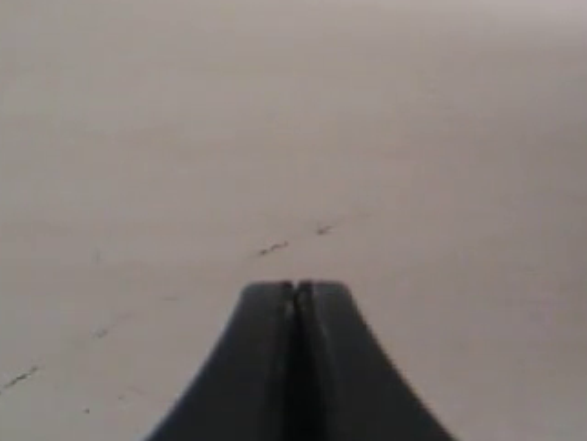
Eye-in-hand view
Identify the one closer to the camera: the spot at [272, 183] or the spot at [405, 42].
the spot at [272, 183]
distance camera the spot at [487, 221]
405mm
Am I right that the spot at [22, 425] is closer to the camera than the spot at [578, 270], or not? (Y/N)
Y
At what distance from the camera does the spot at [70, 190] appear?
418mm
